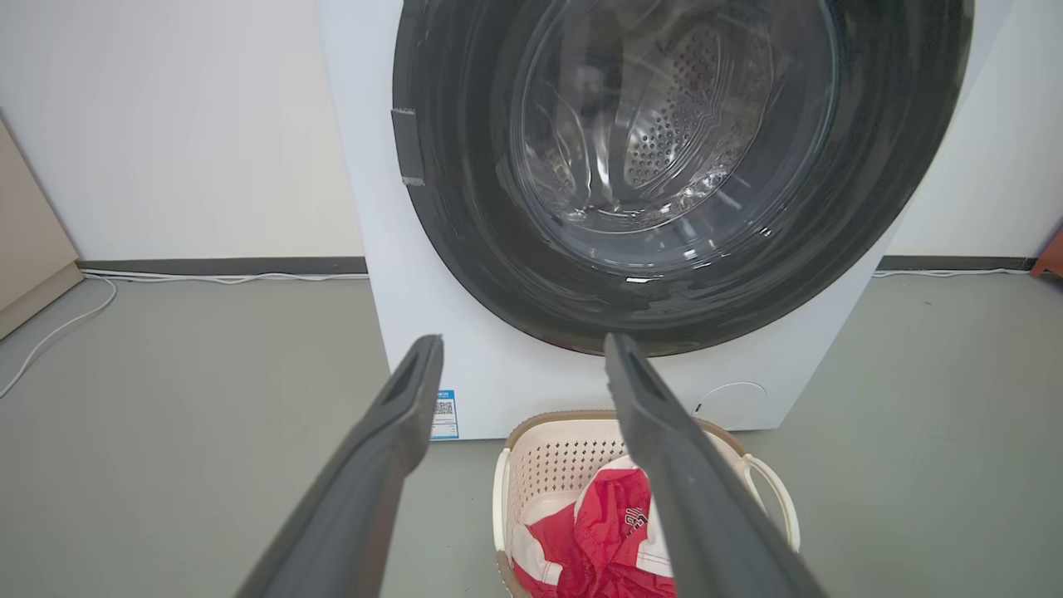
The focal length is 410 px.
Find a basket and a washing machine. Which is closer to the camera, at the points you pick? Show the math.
Basket: pixel (562, 443), depth ≈ 54.6 cm
Washing machine: pixel (636, 163), depth ≈ 42.1 cm
Comparison: 42.1 < 54.6
Closer to the camera: washing machine
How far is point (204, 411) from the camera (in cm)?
70.4
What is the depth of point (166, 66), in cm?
80.1
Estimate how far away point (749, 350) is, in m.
0.549
